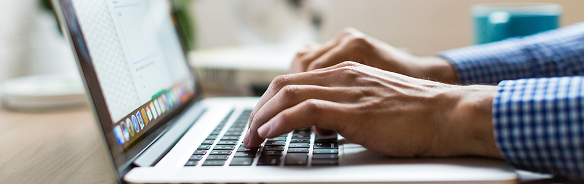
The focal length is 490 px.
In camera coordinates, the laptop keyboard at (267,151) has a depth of 0.319 m.
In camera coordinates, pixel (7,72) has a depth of 0.662 m.
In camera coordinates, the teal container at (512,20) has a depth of 0.597 m.
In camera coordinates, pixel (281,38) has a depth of 0.672 m.
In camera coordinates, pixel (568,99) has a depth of 0.291 m.
